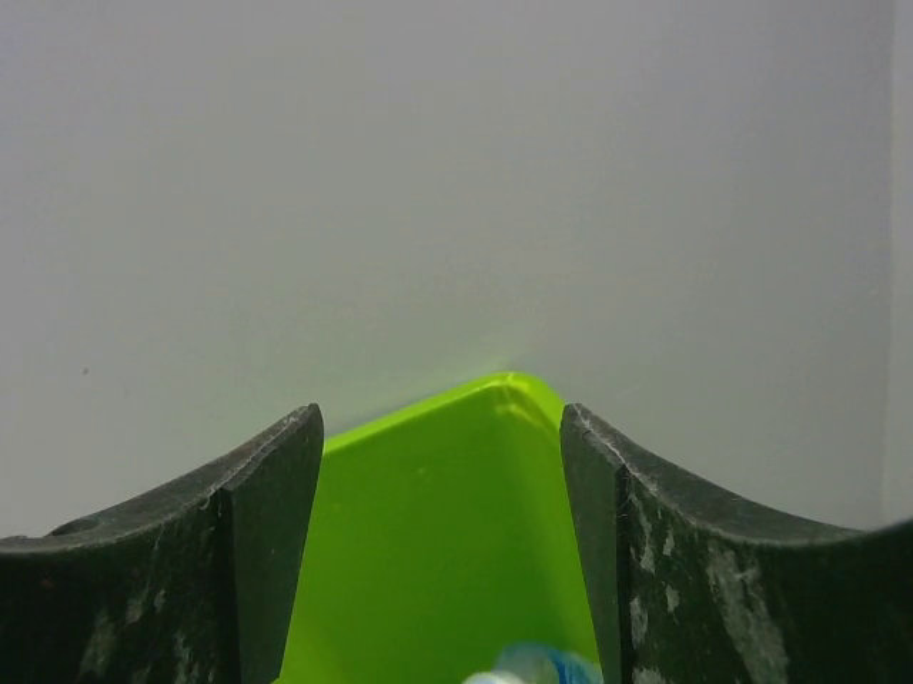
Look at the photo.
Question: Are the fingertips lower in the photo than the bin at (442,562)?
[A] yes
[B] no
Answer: [B]

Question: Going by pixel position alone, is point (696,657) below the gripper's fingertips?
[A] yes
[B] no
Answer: [A]

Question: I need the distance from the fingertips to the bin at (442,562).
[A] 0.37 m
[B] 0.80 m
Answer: [A]

